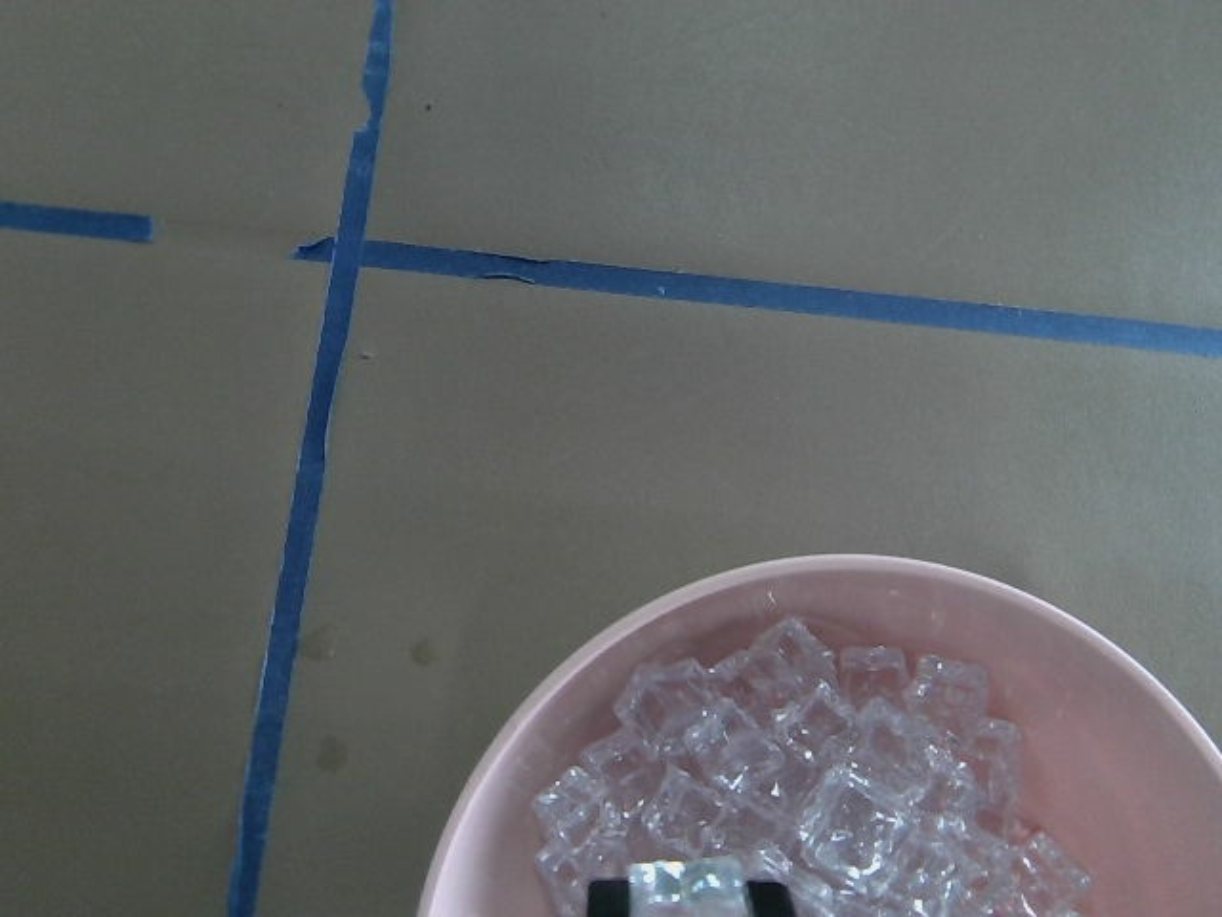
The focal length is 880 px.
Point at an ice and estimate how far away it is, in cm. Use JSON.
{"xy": [871, 669], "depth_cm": 26.3}
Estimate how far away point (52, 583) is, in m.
0.305
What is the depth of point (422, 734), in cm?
29.8
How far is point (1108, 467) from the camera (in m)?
0.312
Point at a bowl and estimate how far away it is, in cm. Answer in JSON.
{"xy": [1121, 772], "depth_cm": 23.2}
